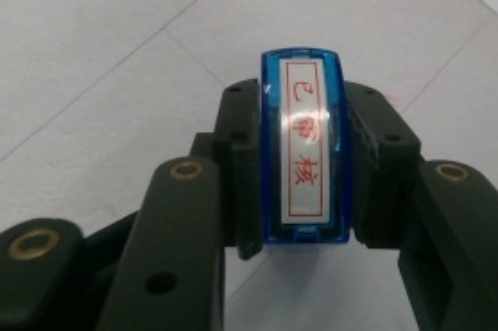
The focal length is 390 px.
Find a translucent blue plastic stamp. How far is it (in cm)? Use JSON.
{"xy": [305, 142], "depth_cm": 9.9}
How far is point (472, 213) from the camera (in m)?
0.07
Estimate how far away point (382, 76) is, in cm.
15.0
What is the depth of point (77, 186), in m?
0.13
